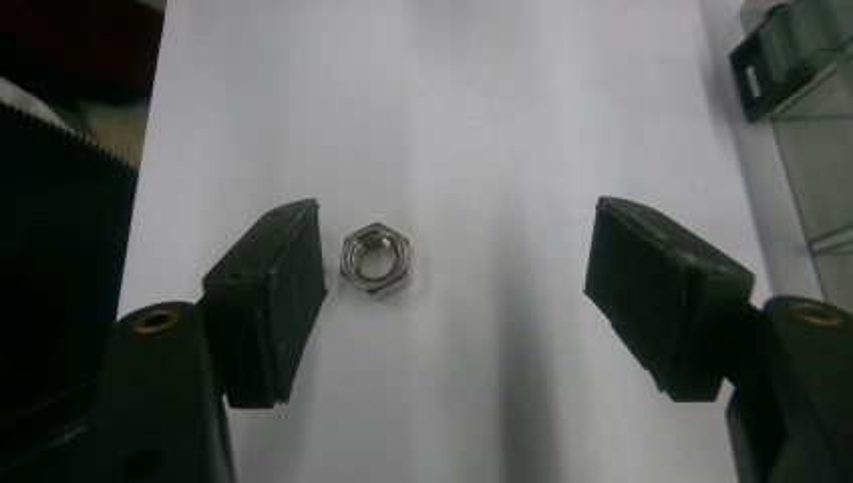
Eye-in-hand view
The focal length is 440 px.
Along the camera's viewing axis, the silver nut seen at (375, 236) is 0.14 m out.
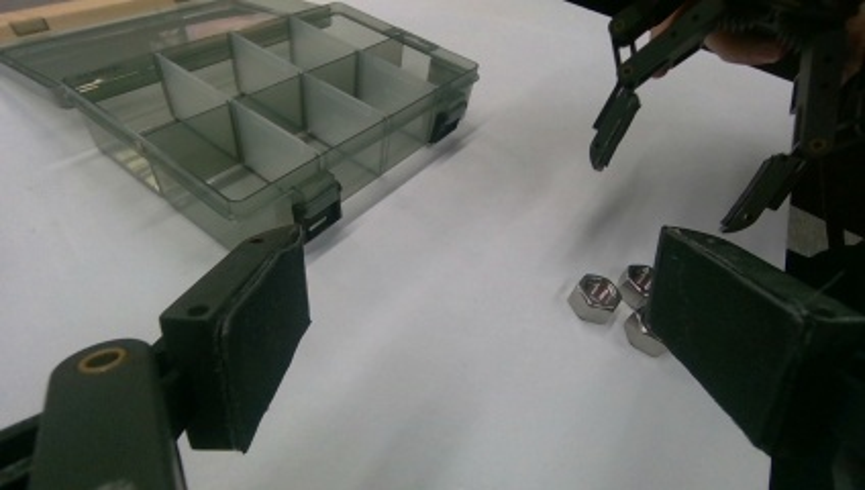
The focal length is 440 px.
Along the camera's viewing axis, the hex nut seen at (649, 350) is 0.20 m out.
